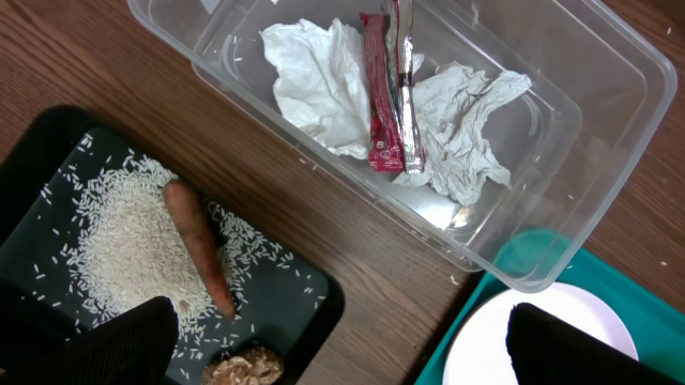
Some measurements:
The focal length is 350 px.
how about point 160,333, is it farther than 20 centimetres from the camera No.
Could you figure out which of point 94,262 and point 630,32 is farther away? Point 94,262.
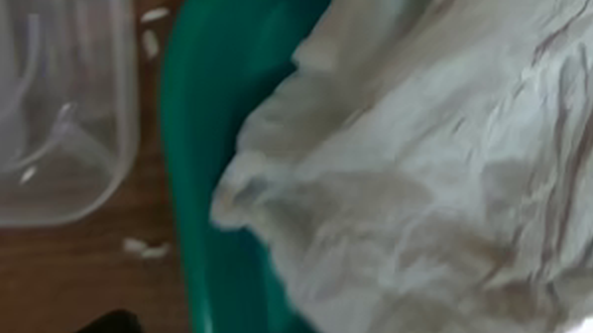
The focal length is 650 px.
how about point 433,274, is it farther than 30 centimetres from the camera No.
Could you figure out which of point 522,159 and point 68,211 is farther away? Point 68,211.
